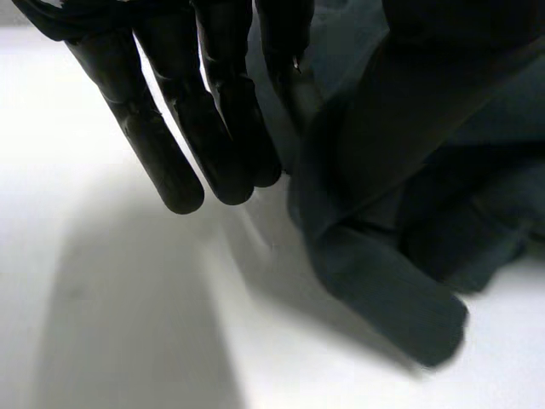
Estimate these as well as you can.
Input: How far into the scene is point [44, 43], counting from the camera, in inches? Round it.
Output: around 19 inches
